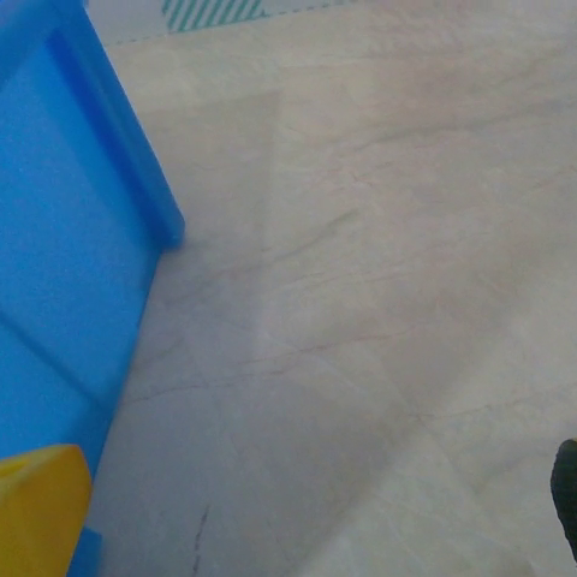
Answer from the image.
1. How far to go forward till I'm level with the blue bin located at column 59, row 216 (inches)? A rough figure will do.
Something like 3 in.
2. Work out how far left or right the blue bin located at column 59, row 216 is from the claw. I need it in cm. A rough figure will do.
It comes to 8 cm to the left.
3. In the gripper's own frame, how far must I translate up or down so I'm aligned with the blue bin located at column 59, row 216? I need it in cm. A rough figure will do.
Move 3 cm up.
